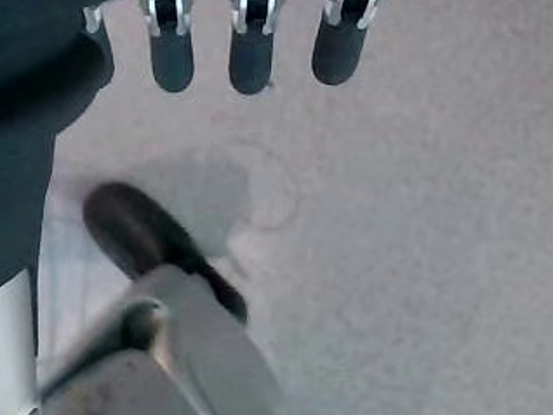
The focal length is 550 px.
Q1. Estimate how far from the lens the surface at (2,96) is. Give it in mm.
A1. 63 mm

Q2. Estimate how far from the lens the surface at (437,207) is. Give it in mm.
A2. 579 mm

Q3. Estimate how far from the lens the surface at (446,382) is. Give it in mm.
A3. 565 mm

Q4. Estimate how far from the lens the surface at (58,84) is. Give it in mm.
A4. 69 mm

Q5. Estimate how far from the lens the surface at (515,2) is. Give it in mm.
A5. 610 mm

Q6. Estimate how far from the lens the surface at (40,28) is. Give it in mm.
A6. 62 mm

